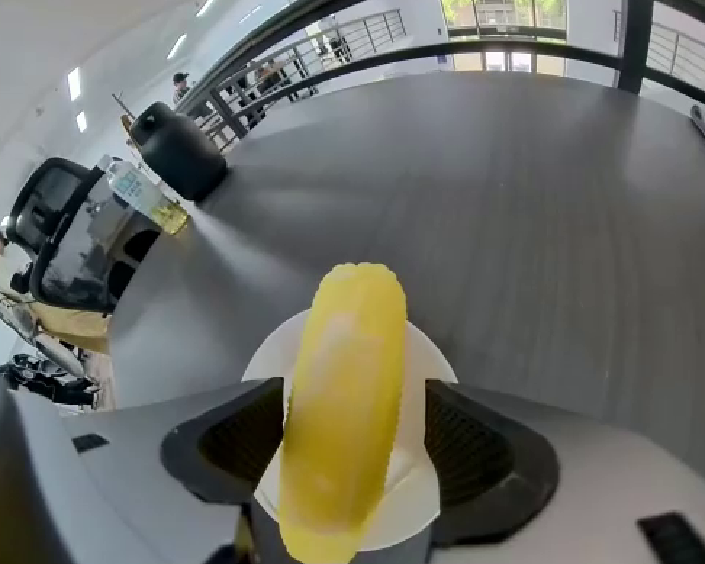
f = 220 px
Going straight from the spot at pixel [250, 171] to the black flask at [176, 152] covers 16 cm.
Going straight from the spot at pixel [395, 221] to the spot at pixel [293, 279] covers 11 cm.
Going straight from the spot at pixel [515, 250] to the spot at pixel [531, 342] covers 7 cm.
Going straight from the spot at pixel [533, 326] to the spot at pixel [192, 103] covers 135 cm.
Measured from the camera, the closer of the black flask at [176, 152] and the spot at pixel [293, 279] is the spot at pixel [293, 279].
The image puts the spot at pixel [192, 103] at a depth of 71 cm.
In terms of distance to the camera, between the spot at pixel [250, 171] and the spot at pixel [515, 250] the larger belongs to the spot at pixel [250, 171].
